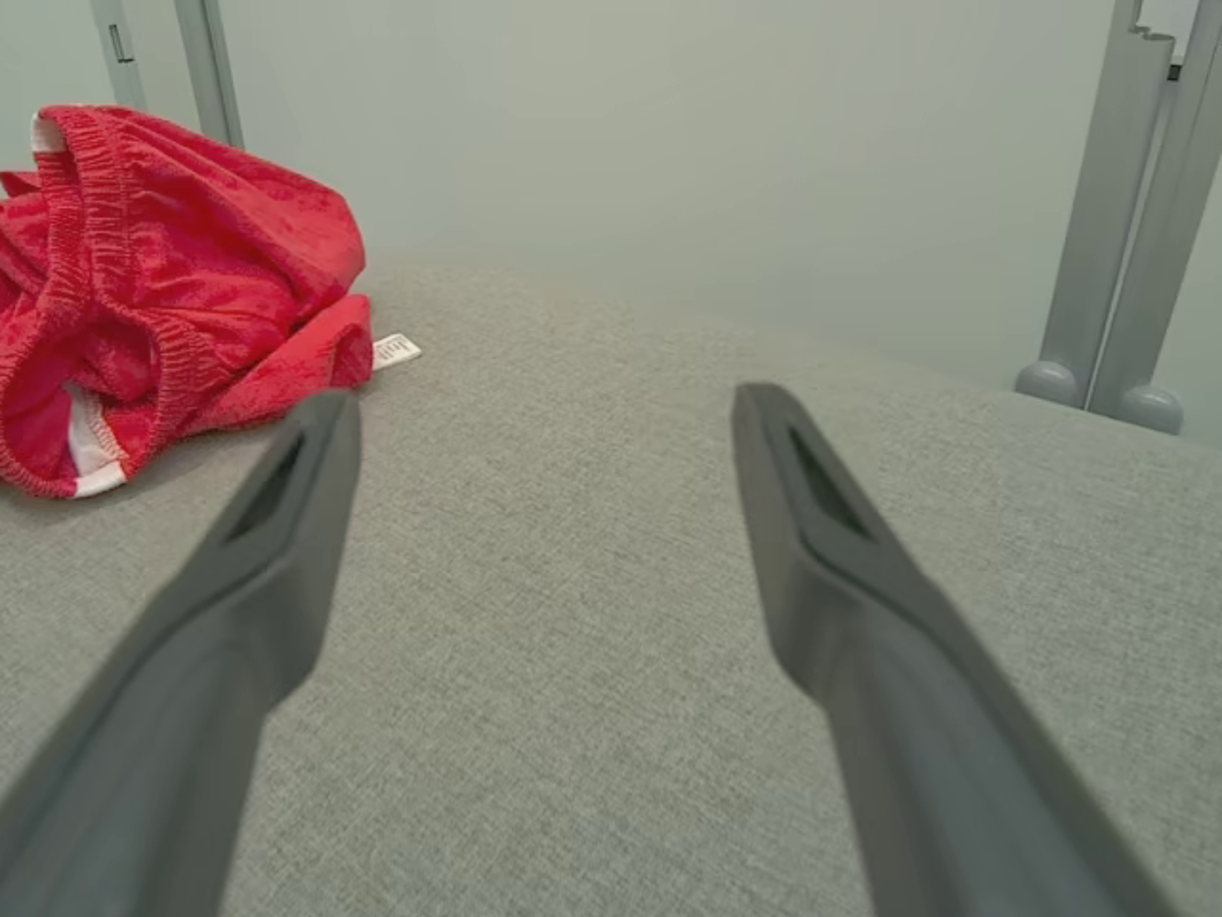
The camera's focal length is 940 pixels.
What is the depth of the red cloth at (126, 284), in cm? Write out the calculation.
Physical span ≈ 14.6 cm
Opposite edges: (57, 108), (185, 433)
Span in pixels = sqrt((185 - 57)^2 + (433 - 108)^2) = 349 px
Distance from the camera = focal length * physical span / span in pixels = 940 * 14.6 / 349 = 39.3 cm
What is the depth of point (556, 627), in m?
0.28
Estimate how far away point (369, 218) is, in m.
1.10
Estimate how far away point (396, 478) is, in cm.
35.3
